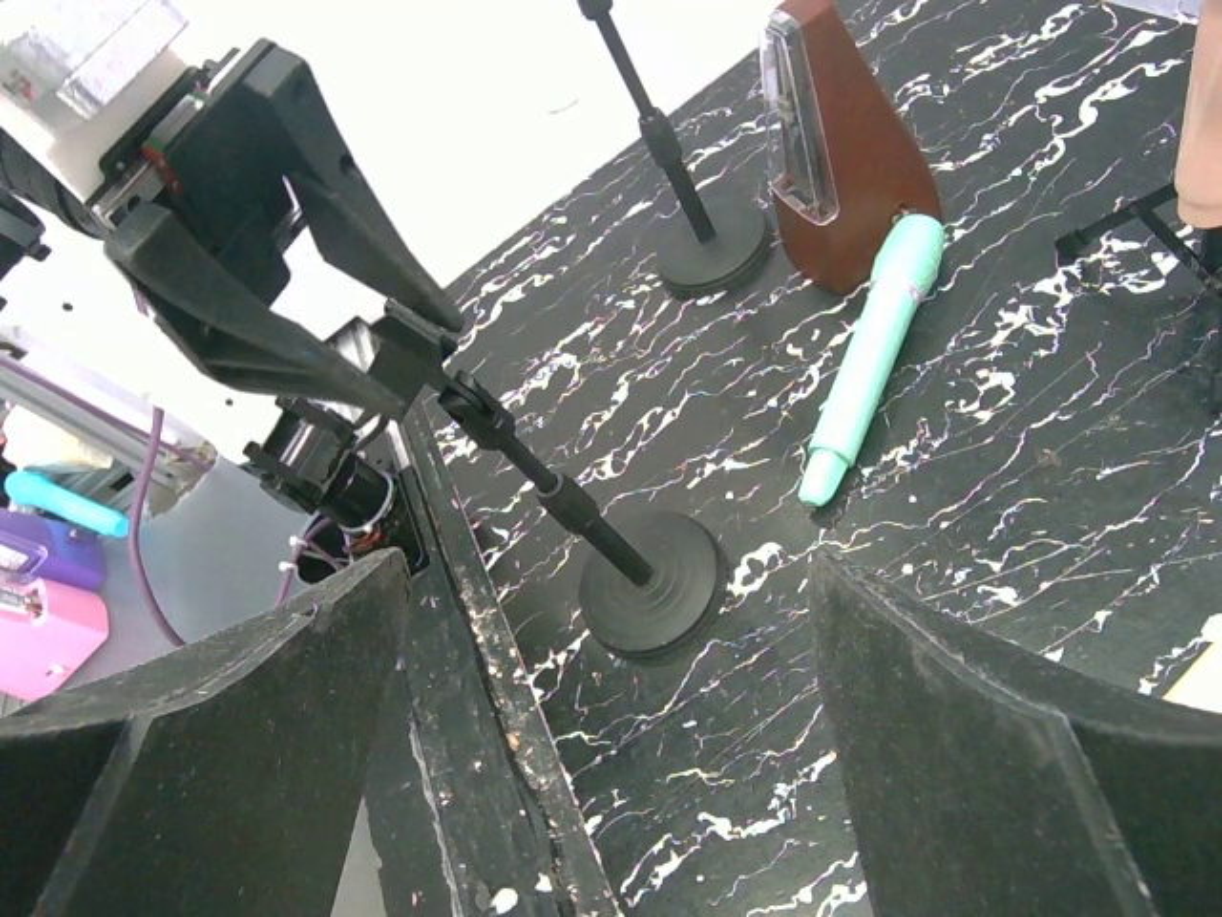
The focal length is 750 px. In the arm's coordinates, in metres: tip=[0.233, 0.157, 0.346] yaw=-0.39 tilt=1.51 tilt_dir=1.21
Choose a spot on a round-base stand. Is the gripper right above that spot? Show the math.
Round-base stand: at (646, 621)
Spot straight below the gripper: (885, 845)
Error right in the image ≈ -0.126 m
Error up in the image ≈ 0.145 m
Image right, in the arm's axes = (cos(yaw), sin(yaw)) = (cos(-0.39), sin(-0.39)) = (0.925, -0.380)
Image up, in the arm's axes = (-sin(yaw), cos(yaw)) = (0.380, 0.925)
Move = error right × image right + error up × image up = -0.126 × (0.925, -0.380) + 0.145 × (0.380, 0.925) = (-0.061, 0.182) m
Target = tip + move = (0.233, 0.157) + (-0.061, 0.182) = (0.172, 0.339) m
Distance to move = √((-0.061)² + 0.182²) = 0.192 m
Lined up (within 0.02 m)? 0.192 ≥ 0.02, so no
